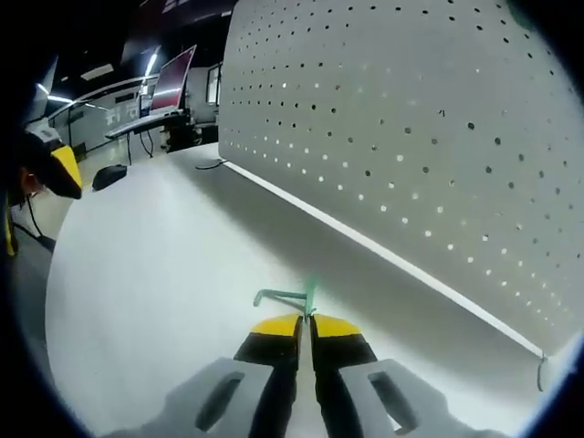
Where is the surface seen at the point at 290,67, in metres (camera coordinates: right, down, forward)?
(-0.014, -0.188, 0.174)

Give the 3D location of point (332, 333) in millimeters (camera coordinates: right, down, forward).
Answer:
(14, 50, 78)

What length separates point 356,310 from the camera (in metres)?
0.135

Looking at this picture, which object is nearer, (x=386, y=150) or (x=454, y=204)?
(x=454, y=204)

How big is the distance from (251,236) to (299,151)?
0.373 ft

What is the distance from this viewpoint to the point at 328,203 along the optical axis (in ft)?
0.713

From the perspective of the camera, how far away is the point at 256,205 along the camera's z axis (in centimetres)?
24.2

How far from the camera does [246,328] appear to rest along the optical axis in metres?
0.113

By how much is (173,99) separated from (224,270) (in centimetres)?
65.5

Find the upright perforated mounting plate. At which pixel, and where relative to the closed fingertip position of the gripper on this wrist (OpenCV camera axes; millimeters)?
(411, 137), offset (79, -127, 2)

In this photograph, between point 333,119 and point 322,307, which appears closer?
point 322,307

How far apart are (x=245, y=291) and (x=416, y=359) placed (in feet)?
0.468

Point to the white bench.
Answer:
[155, 301]

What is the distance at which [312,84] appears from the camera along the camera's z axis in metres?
0.168

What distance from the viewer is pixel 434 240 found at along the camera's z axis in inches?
5.76

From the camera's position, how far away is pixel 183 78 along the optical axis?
39.8 centimetres

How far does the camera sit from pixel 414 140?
0.424 feet

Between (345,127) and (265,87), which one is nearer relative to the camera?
(345,127)

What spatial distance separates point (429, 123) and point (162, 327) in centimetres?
25.4
